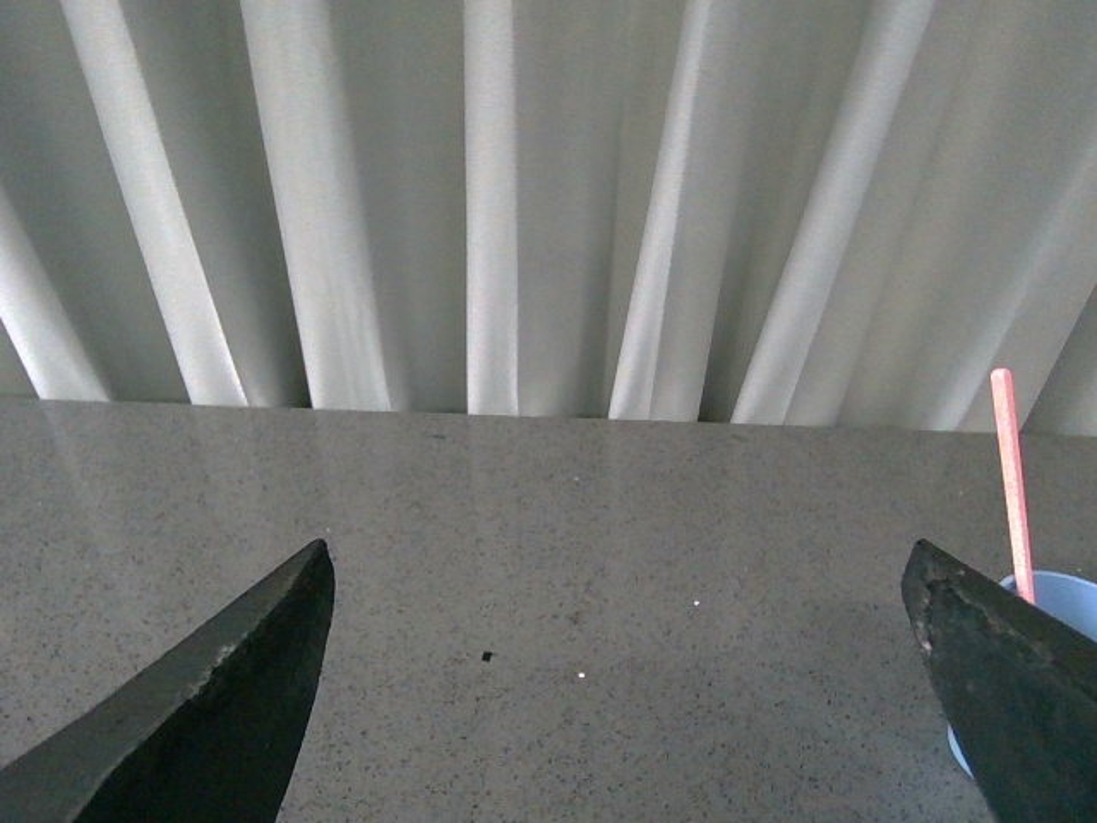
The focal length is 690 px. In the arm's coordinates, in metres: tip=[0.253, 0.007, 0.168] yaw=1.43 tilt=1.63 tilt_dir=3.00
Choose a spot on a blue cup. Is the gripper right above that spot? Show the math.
Blue cup: at (1065, 595)
Going straight down, the gripper lands: below the picture
Error right in the picture ≈ 0.256 m
Error up in the picture ≈ 0.181 m
Picture right, in the arm's axes = (cos(yaw), sin(yaw)) = (cos(1.43), sin(1.43)) = (0.140, 0.990)
Picture up, in the arm's axes = (-sin(yaw), cos(yaw)) = (-0.990, 0.140)
Move = error right × picture right + error up × picture up = 0.256 × (0.140, 0.990) + 0.181 × (-0.990, 0.140) = (-0.143, 0.279) m
New position = tip + move = (0.253, 0.007) + (-0.143, 0.279) = (0.110, 0.286) m
Length of the move = √((-0.143)² + 0.279²) = 0.314 m
Lined up (within 0.02 m)? 0.314 ≥ 0.02, so no
